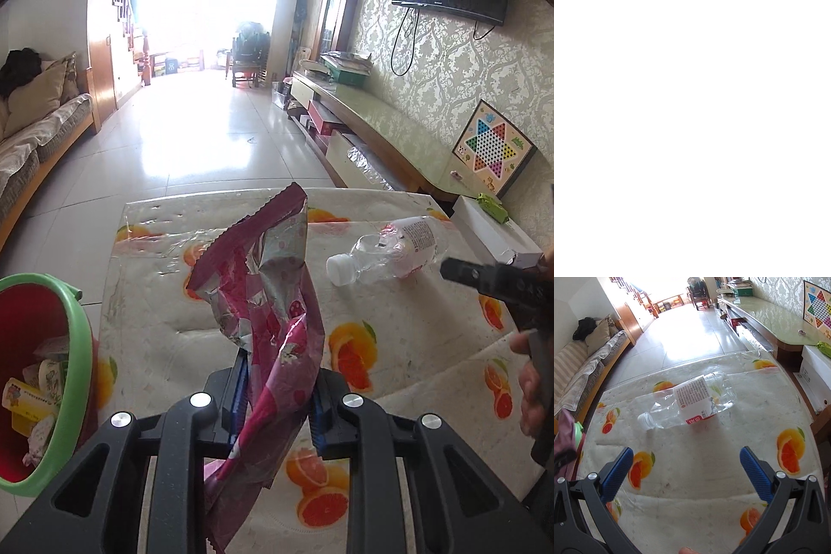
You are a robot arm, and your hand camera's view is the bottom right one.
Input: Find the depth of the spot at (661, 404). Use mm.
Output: 232 millimeters
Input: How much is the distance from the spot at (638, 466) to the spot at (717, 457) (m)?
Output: 0.135 meters
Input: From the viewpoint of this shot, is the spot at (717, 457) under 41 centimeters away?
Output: Yes
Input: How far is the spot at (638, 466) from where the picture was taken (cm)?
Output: 20.4 centimeters
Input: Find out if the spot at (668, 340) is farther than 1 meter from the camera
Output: Yes
